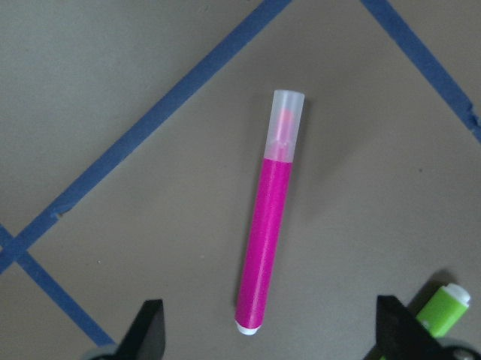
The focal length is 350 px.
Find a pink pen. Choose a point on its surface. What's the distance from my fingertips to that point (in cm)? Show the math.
Where the fingertips would meet: at (268, 308), depth ≈ 16.0 cm
Pink pen: at (288, 101), depth ≈ 17.3 cm
Ahead = object depth − fingertip depth = 17.3 − 16.0 = 1.3 cm
Right of the fingertips ≈ 1.1 cm
Down from the fingertips ≈ -9.8 cm
Straight-line distance = √(ahead² + right² + down²) = √(1.3² + 1.1² + (-9.8)²) = 9.9 cm
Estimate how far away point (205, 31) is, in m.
0.180
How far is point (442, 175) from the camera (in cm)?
18.1
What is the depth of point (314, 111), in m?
0.182
